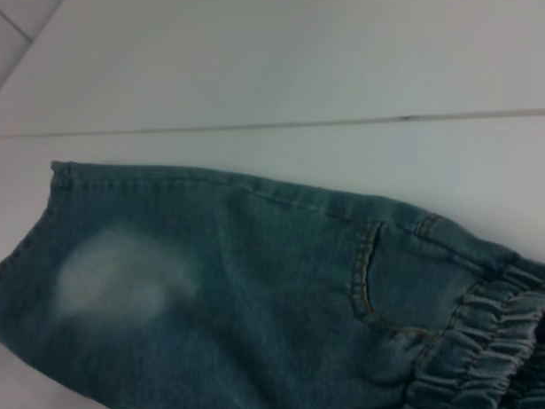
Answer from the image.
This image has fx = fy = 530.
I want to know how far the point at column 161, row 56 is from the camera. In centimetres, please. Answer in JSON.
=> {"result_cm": 65.6}
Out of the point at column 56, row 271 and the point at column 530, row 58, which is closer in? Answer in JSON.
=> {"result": "point at column 530, row 58"}
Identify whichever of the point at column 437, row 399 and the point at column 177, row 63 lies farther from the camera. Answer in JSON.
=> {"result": "point at column 177, row 63"}
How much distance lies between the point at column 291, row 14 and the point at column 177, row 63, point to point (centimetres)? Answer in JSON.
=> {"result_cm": 15.0}
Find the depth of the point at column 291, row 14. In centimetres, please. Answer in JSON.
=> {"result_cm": 55.3}
